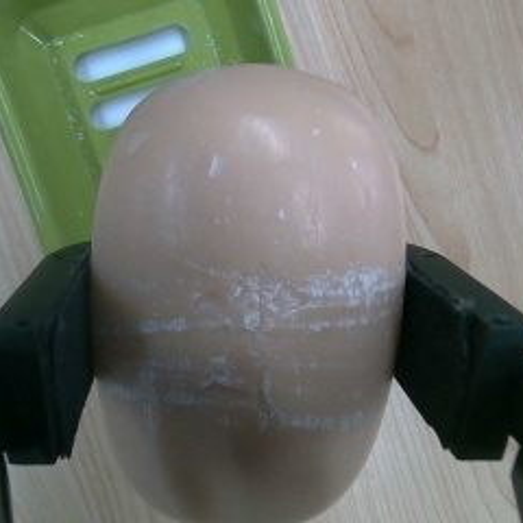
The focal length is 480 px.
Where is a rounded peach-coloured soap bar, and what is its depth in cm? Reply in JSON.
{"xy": [249, 240], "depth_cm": 7.4}
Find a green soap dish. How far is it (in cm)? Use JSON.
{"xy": [73, 57], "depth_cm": 17.0}
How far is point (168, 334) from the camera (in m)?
0.079
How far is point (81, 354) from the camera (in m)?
0.082
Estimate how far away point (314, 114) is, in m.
0.076
